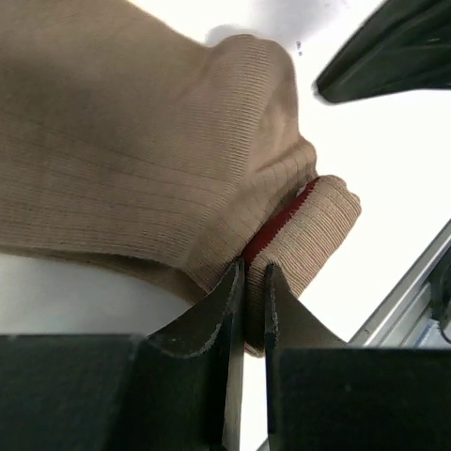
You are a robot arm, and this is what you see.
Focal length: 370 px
### Cropping away the half of the image without the long tan-brown cloth sock located at [139, 149], which half would be kept, left or right?
Left

### If a sideways scanning beam hits the long tan-brown cloth sock located at [139, 149] after the red strip, is it travelling toward the left or right?
Left

